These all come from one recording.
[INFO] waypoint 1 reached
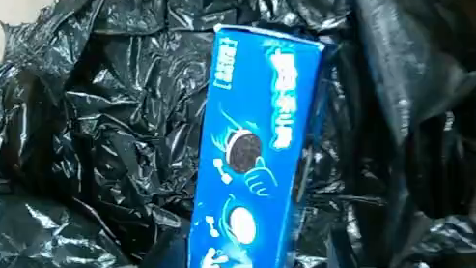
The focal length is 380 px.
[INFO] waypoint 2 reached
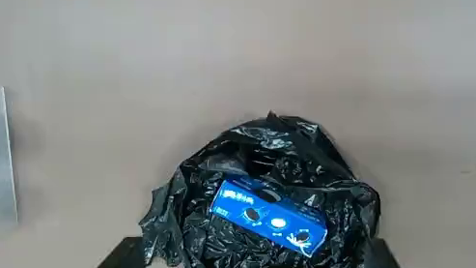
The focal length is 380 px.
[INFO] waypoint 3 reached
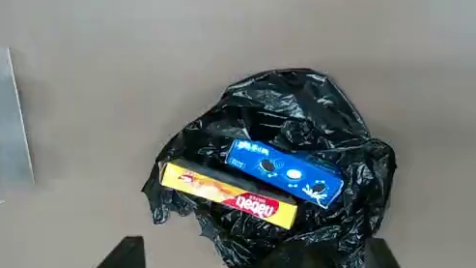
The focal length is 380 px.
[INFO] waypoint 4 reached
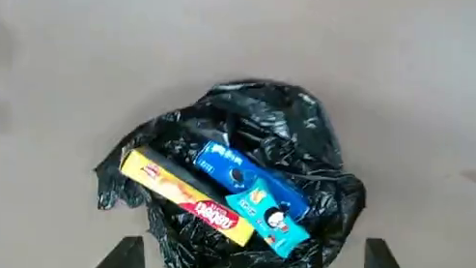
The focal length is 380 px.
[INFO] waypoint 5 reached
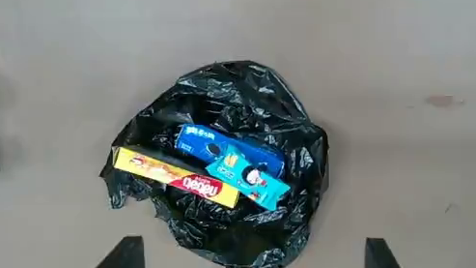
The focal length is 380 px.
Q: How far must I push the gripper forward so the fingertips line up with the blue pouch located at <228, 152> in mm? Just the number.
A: 427
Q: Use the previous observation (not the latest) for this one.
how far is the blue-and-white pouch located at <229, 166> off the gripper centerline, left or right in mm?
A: left 66
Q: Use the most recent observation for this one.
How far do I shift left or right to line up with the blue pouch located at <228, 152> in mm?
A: left 75
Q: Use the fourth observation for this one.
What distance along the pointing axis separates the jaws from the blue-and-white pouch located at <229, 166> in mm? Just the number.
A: 375
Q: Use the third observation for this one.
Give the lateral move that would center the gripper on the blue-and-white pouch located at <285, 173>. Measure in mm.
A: right 14
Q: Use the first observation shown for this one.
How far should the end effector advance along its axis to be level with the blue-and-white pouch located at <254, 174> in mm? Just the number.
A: 40
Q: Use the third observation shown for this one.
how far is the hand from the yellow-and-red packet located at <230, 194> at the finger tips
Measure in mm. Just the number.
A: 388
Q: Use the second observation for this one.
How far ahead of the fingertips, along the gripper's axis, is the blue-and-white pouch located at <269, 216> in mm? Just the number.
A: 392
